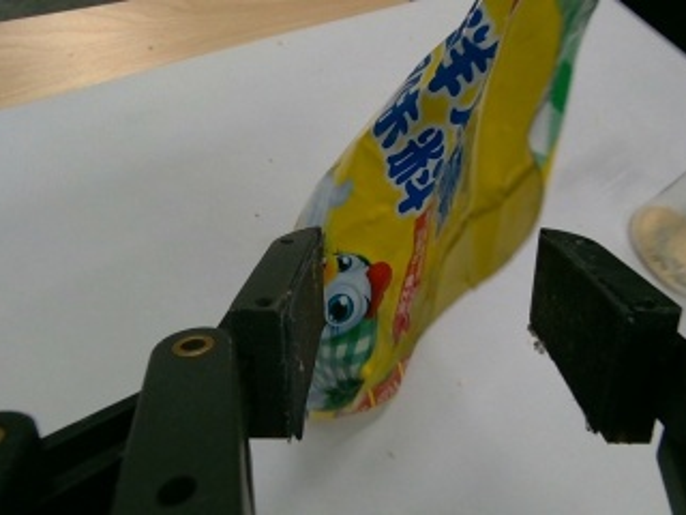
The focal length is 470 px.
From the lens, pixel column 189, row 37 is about three hundred thirty-two millimetres away.
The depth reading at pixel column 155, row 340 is two hundred seven millimetres.
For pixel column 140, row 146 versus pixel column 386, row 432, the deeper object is pixel column 140, row 146.
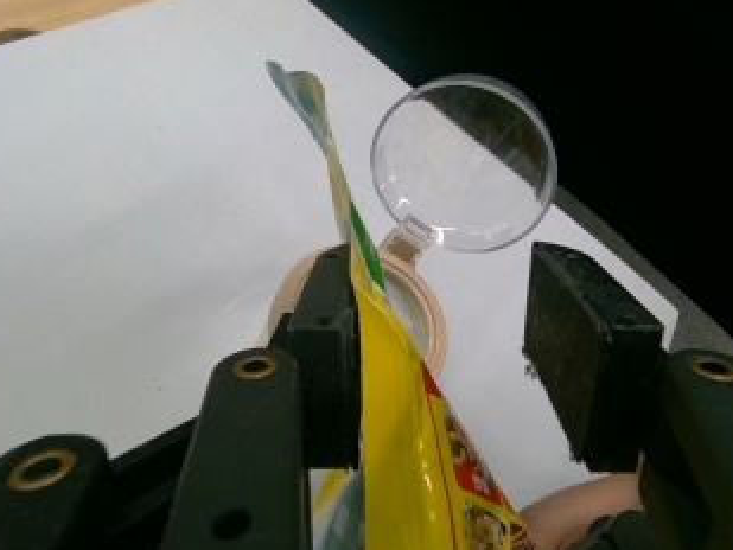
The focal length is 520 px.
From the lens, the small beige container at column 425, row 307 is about two hundred forty-four millimetres away.
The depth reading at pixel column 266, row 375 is seventy-two millimetres.
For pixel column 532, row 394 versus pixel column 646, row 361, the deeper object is pixel column 532, row 394.
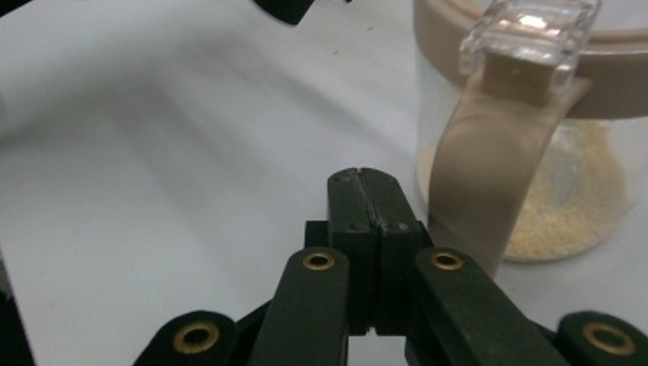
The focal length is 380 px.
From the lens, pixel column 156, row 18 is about three hundred ten millimetres away.
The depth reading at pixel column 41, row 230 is two hundred two millimetres.
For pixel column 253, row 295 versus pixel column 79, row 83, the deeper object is pixel column 79, row 83.
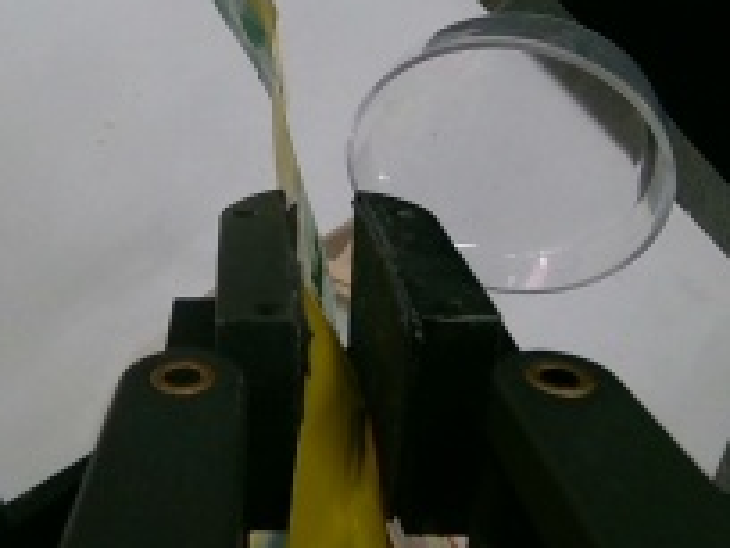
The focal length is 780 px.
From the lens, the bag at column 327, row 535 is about eighty-six millimetres away.
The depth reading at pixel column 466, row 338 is eighty-two millimetres.
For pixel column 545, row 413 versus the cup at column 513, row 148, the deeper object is the cup at column 513, row 148.
